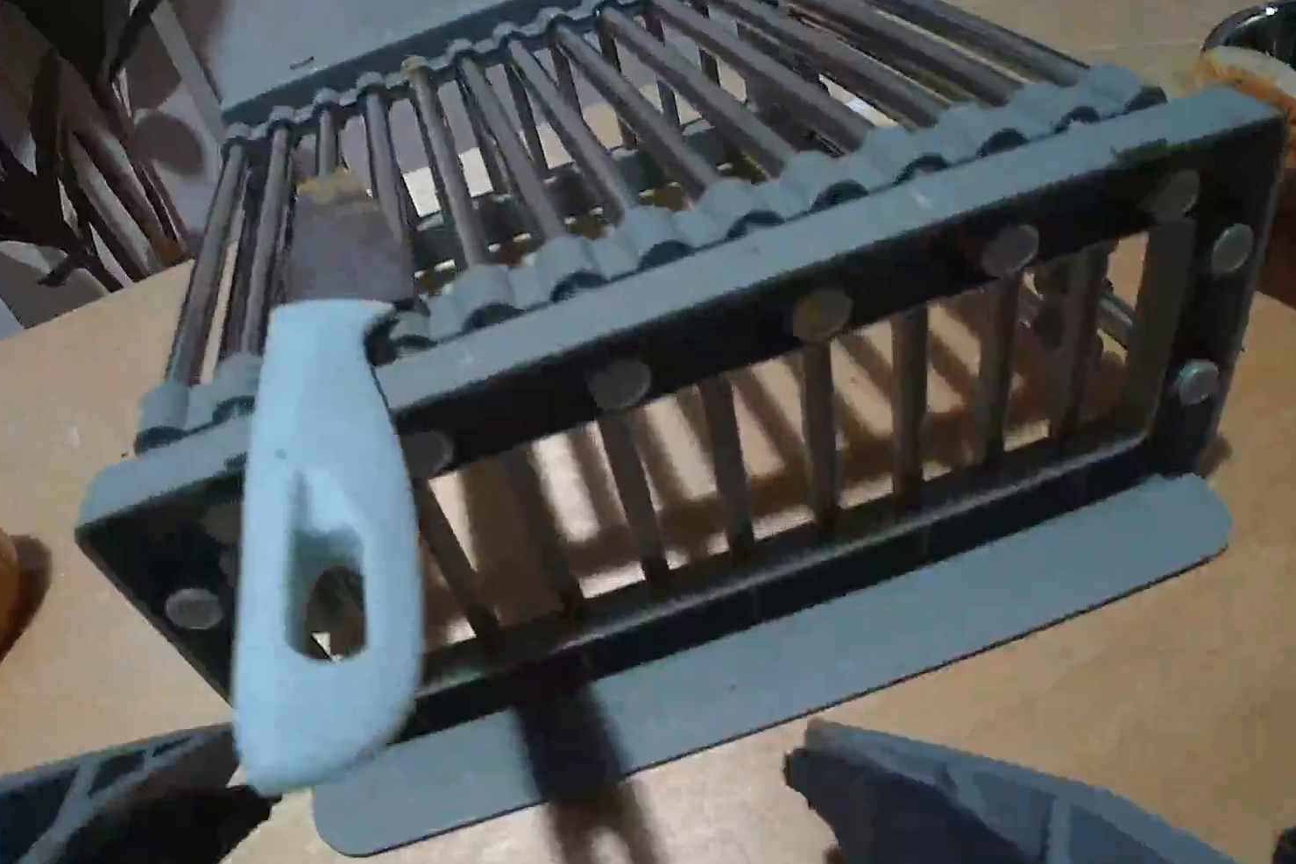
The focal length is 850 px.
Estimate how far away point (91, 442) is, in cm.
33.6
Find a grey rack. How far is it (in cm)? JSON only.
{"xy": [711, 270], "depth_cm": 13.2}
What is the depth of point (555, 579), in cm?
18.1
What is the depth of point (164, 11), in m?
1.36
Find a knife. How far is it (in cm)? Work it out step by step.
Location: (323, 533)
Opposite edges: (245, 477), (411, 488)
Apparent span = sqrt((411 - 245)^2 + (488 - 477)^2) = 166 px
True span: about 2.0 cm
Depth = focal length * true span / apparent span = 850 * 2.0 / 166 = 10.2 cm
